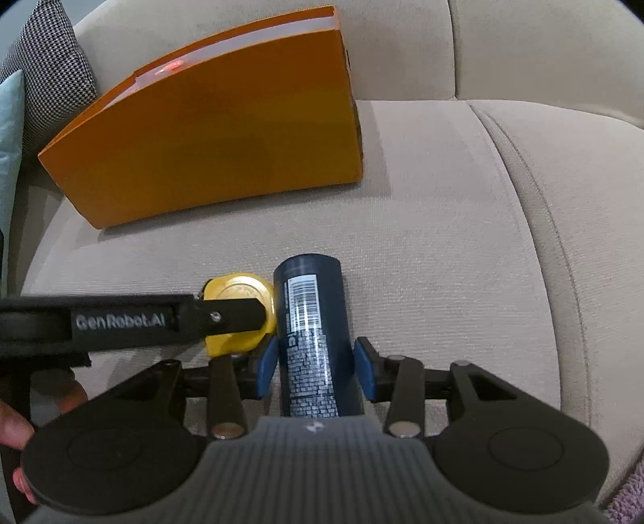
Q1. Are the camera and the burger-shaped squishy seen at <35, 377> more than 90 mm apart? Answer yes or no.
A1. I can't spot any burger-shaped squishy.

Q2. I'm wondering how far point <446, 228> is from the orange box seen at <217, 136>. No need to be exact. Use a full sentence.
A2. A string stretched from the orange box seen at <217, 136> to point <446, 228> would measure 165 mm.

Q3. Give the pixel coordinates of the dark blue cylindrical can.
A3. <316, 342>

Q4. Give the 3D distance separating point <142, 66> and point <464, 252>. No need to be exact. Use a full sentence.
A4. The distance separating point <142, 66> and point <464, 252> is roughly 440 mm.

